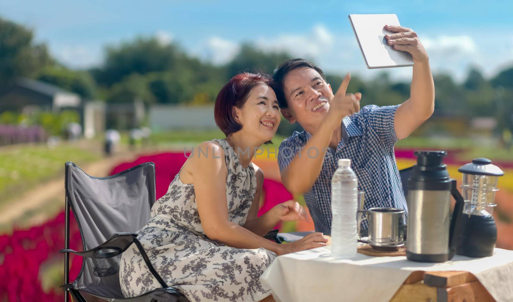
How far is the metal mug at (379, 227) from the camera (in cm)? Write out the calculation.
Edge pixels: (358, 228), (405, 228)
Actual span ≈ 17.0 cm
Span in the image = 405 − 358 = 47 px
Focal length ≈ 530 px
Distance from the camera = focal length × actual span / span in the image = 530 × 17.0 / 47 = 191.7 cm
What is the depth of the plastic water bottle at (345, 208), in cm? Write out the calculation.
Edge pixels: (344, 158), (344, 258)
Actual span ≈ 35.5 cm
Span in the image = 258 − 158 = 100 px
Distance from the camera = focal length × actual span / span in the image = 530 × 35.5 / 100 = 188.2 cm
